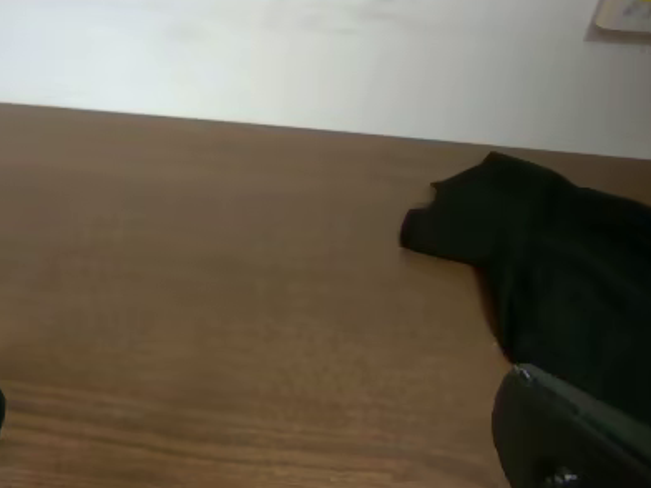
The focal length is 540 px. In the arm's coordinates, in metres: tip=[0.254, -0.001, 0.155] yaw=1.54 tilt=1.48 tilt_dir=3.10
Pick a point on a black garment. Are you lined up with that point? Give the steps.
Black garment: pixel (636, 299)
Spot straight below the gripper: below the image
Error right in the image ≈ 0.275 m
Error up in the image ≈ 0.217 m
Image right, in the arm's axes = (cos(yaw), sin(yaw)) = (cos(1.54), sin(1.54)) = (0.031, 1.000)
Image up, in the arm's axes = (-sin(yaw), cos(yaw)) = (-1.000, 0.031)
Move = error right * image right + error up * image up = 0.275 * (0.031, 1.000) + 0.217 * (-1.000, 0.031) = (-0.208, 0.282) m
New position = tip + move = (0.254, -0.001) + (-0.208, 0.282) = (0.046, 0.281) m
Length of the move = sqrt((-0.208)^2 + 0.282^2) = 0.350 m
Lined up (within 0.02 m)? 0.350 >= 0.02, so no
